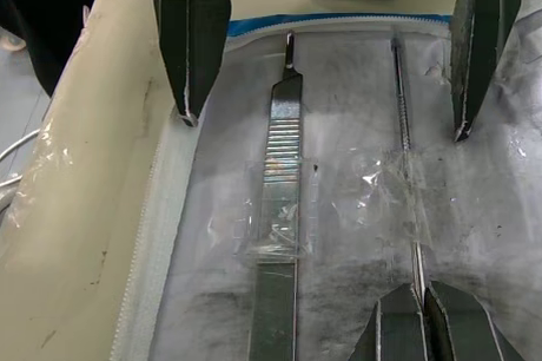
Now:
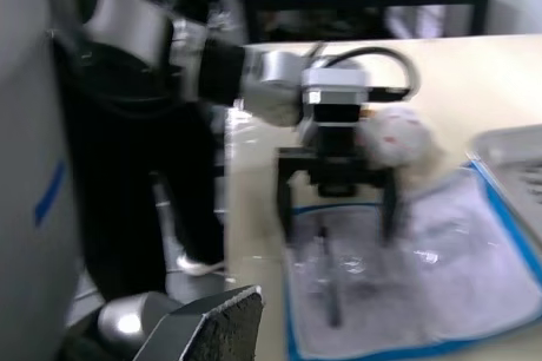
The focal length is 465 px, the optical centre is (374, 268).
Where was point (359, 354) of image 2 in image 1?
out of view
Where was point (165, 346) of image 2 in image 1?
on the gripper
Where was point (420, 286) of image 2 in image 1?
out of view
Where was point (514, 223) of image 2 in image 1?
out of view
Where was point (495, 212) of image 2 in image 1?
out of view
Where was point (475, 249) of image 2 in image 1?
out of view
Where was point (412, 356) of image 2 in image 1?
out of view
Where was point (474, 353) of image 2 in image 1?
out of view
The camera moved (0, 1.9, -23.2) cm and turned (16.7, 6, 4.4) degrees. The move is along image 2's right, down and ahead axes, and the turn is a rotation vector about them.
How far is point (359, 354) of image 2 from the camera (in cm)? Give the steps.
Match in image 1: out of view, so can't triangulate
Estimated depth ~ 28.8 cm
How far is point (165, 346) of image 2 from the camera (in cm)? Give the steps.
Match in image 1: it moves with the camera, so can't triangulate
Estimated depth ~ 6.6 cm
